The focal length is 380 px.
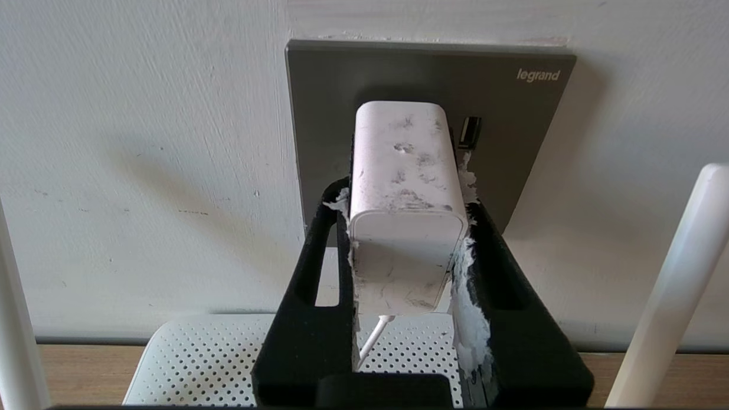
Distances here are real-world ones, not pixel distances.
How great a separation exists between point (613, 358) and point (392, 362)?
15.0cm

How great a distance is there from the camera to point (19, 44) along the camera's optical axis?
12.3 centimetres

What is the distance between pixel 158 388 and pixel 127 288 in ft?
0.189

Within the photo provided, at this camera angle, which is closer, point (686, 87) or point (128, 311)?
point (686, 87)

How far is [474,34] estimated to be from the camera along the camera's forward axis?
0.386ft

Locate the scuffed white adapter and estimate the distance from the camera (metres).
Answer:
(405,185), 0.100 metres

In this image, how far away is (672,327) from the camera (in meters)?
0.127

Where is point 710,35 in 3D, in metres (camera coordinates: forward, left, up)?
(0.118, -0.107, 0.052)

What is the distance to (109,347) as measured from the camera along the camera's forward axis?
0.239 meters

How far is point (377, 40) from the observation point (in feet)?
0.390

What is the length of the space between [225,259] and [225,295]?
3.2 centimetres

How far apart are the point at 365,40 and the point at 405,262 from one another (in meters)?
0.069

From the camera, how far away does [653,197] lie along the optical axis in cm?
16.1

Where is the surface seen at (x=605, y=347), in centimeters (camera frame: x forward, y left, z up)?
(24.3, -15.4, -9.1)

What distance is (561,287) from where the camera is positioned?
202mm

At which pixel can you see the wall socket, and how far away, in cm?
(399, 73), 11.8 cm

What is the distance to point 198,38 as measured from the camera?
121mm

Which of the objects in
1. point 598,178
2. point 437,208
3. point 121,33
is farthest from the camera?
point 598,178

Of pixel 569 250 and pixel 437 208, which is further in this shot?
pixel 569 250
